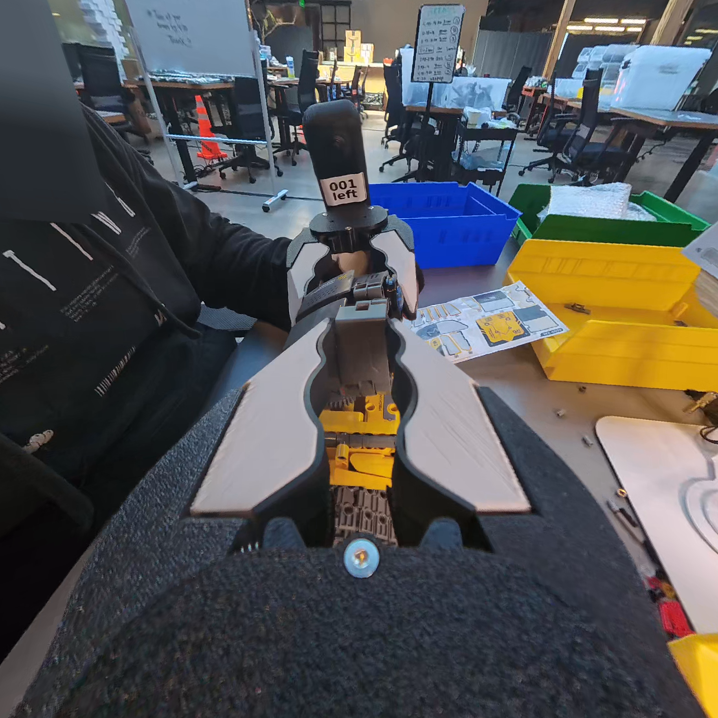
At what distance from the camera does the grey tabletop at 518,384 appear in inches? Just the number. 15.4
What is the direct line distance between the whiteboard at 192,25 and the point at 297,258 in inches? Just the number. 123.8
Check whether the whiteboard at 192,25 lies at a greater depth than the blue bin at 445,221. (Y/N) Y
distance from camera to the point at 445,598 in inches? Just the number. 1.9
